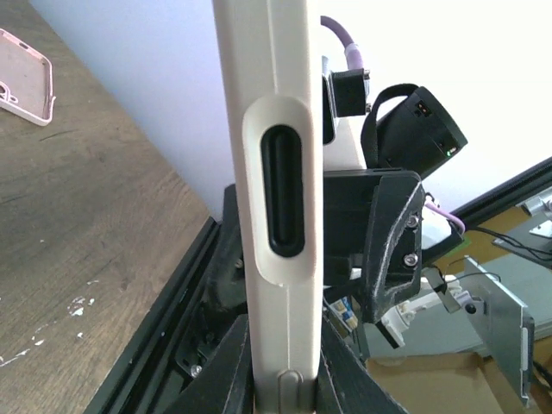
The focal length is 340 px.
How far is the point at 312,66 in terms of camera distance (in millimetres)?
47

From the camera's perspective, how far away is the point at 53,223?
1.252 ft

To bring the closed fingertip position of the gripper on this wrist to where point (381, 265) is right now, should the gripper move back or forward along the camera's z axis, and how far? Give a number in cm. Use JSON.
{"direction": "forward", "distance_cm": 5.0}

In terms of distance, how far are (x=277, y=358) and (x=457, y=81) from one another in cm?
70.6

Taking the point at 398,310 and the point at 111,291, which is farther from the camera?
the point at 398,310

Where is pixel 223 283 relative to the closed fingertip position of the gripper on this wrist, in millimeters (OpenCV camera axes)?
(-24, -4, 47)

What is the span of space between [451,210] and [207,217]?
524 millimetres

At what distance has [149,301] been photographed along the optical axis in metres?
0.436

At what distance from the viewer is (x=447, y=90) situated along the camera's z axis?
63.4cm

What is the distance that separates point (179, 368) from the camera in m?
0.410

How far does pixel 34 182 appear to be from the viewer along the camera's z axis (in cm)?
38.9

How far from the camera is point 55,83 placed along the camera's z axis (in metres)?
0.522

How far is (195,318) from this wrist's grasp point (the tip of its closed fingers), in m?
0.420

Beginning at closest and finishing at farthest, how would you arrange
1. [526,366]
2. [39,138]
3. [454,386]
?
[39,138] < [526,366] < [454,386]

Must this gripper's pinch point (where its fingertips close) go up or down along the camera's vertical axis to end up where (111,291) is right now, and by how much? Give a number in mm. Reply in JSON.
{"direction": "down", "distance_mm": 62}

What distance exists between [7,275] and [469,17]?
75.6 centimetres

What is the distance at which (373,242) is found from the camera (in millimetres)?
149

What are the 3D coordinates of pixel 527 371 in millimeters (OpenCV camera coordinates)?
(456, 297, 615)

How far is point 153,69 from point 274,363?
2.351ft

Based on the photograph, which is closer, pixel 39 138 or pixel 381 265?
pixel 381 265

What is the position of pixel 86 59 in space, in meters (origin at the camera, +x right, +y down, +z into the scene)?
(-0.383, -0.298, 0.664)

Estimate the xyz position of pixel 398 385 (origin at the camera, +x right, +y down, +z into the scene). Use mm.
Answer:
(1123, 1655, 3149)

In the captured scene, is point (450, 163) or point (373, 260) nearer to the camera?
point (373, 260)

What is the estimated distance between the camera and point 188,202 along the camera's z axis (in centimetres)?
65.9

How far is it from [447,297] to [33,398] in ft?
2.706

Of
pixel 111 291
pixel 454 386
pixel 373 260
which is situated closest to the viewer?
pixel 373 260

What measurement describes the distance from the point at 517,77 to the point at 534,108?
74mm
